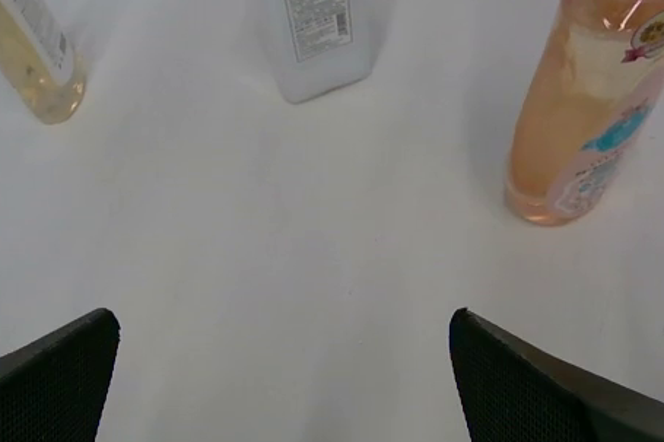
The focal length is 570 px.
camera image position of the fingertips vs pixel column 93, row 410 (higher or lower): higher
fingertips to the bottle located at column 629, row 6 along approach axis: 15.7 centimetres
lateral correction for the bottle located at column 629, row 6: 14.9 centimetres to the right
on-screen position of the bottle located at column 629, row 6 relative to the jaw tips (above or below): above
